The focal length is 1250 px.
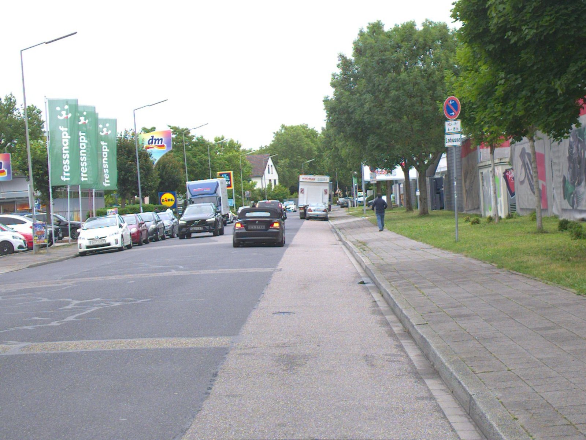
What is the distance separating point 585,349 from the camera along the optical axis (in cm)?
1078

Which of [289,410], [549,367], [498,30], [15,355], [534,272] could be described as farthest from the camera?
[498,30]

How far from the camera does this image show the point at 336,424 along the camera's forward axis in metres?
8.57

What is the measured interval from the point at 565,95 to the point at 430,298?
5.89 metres

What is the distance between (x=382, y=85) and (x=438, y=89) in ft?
10.2

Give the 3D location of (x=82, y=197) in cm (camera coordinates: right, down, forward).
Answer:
(-1030, -111, 6151)

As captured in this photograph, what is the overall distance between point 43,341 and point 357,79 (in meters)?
53.4

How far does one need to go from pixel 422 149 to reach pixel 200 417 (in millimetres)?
58196

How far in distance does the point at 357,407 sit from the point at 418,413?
0.45 meters

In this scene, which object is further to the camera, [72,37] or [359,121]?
[359,121]

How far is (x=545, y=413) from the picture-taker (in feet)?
26.3

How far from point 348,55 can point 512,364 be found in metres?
57.3

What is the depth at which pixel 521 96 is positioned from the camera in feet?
72.1

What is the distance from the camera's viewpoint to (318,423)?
8.50m

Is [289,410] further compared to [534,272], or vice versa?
[534,272]

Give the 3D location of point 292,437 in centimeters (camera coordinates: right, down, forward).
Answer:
(0, 136, 795)

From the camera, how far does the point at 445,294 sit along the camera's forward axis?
17.4 meters

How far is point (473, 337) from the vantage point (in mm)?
12297

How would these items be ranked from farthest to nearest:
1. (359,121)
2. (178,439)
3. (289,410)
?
(359,121) → (289,410) → (178,439)

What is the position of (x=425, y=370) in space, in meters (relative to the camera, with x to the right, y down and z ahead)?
(1.19, 1.34, 11.27)

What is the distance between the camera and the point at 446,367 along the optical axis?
1099 cm

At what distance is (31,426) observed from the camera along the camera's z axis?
8442 mm

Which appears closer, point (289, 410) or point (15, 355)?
point (289, 410)
